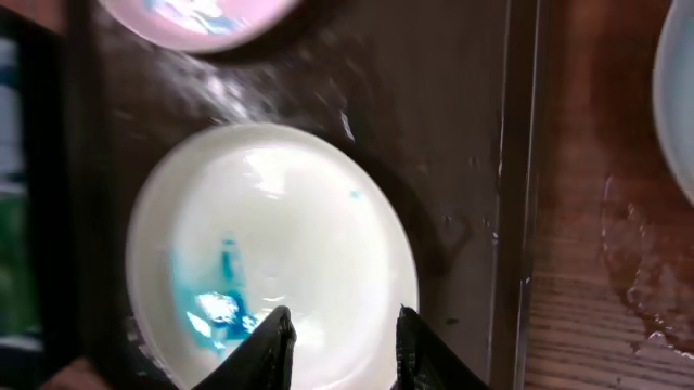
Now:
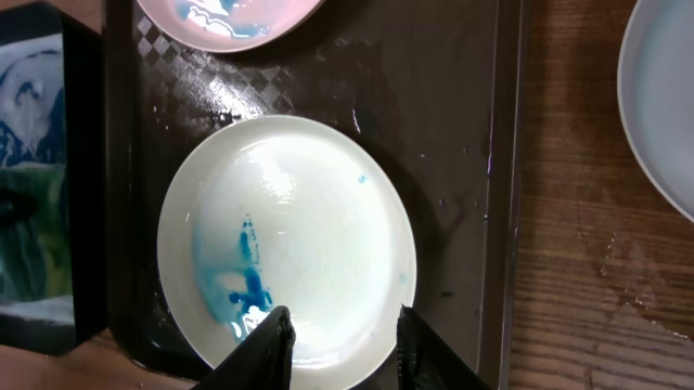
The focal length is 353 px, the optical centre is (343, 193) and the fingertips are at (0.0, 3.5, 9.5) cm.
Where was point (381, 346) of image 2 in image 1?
[380, 379]
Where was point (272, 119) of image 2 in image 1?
[251, 128]
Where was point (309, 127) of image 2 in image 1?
[293, 136]
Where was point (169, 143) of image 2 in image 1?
[141, 152]
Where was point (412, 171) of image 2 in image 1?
[412, 185]
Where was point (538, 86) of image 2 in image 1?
[557, 85]
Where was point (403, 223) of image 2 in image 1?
[401, 243]
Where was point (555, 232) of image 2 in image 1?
[575, 253]
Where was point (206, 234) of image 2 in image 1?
[185, 252]
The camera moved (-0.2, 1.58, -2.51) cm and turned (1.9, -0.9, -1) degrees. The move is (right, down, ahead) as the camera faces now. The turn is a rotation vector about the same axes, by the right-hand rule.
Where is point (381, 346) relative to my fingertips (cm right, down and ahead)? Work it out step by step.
Same point in image 1: (380, 379)
Lens distortion: small
Corrected for the turn = (380, 379) rotated by (-1.9, 0.9, 1) degrees = (383, 395)
Shift in y = 395 - 346 = 49 px
Pixels from centre = 395 - 193 = 202 px
Depth = (focal length * move down - pixels from centre * move ahead) / shift = (353 * 1.58 - 202 * (-2.51)) / 49 = (557.74 - (-507.02)) / 49 = 1064.76 / 49 = 21.7 cm
Right of the camera = (x - centre x) * depth / focal length = (381 - 343) * 21.7 / 353 = 2.3 cm
Down from the camera = (y - centre y) * depth / focal length = (346 - 193) * 21.7 / 353 = 9.4 cm
Offset = (right, down, depth) - fingertips = (2.3, 9.4, 21.7) - (0.0, 3.5, 9.5) = (2.3, 5.9, 12.2) cm
Between the fingers? no
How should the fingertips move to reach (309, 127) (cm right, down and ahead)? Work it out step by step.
Same point in image 1: (293, 136)
Lens distortion: small
Corrected for the turn = (293, 136) rotated by (-1.9, 0.9, 1) degrees = (300, 147)
Shift in y = 147 - 127 = 20 px
Pixels from centre = 147 - 193 = -46 px
Depth = (focal length * move down - pixels from centre * move ahead) / shift = (353 * 1.58 - (-46) * (-2.51)) / 20 = (557.74 - 115.46) / 20 = 442.28 / 20 = 22.1 cm
Right of the camera = (x - centre x) * depth / focal length = (309 - 343) * 22.1 / 353 = -2.1 cm
Down from the camera = (y - centre y) * depth / focal length = (127 - 193) * 22.1 / 353 = -4.1 cm
Offset = (right, down, depth) - fingertips = (-2.1, -4.1, 22.1) - (0.0, 3.5, 9.5) = (-2.1, -7.6, 12.6) cm
Between the fingers? no
